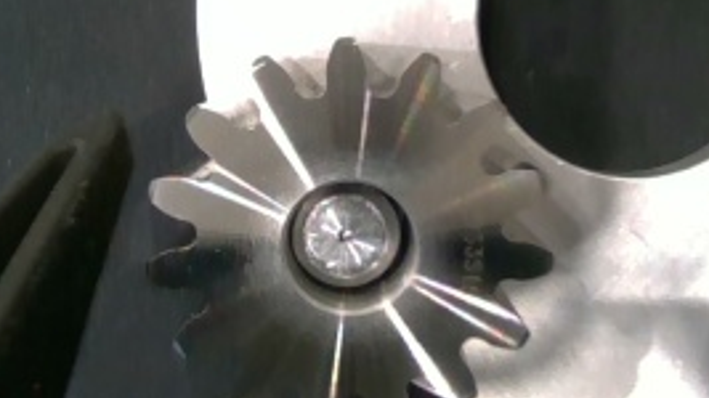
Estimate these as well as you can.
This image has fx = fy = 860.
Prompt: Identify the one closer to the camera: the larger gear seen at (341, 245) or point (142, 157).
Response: the larger gear seen at (341, 245)

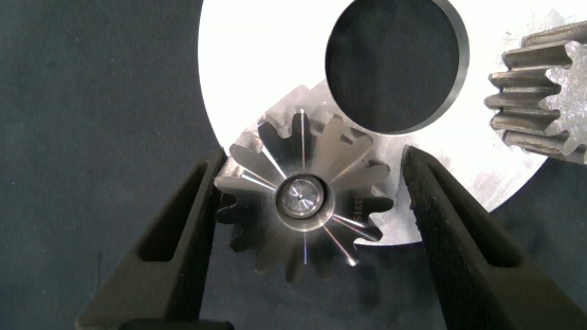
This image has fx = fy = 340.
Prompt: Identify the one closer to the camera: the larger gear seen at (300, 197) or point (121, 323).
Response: point (121, 323)

